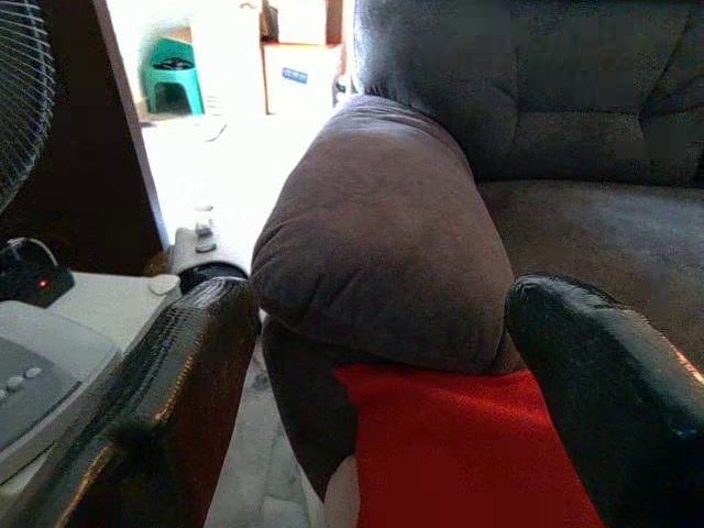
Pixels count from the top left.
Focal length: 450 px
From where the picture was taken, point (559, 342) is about 3.2 inches away.
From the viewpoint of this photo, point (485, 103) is 30.4 inches away.
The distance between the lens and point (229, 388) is 3.2 inches.
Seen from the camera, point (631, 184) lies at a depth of 32.3 inches.
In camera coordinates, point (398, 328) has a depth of 14.6 inches.
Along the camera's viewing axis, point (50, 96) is 16.6 inches out.
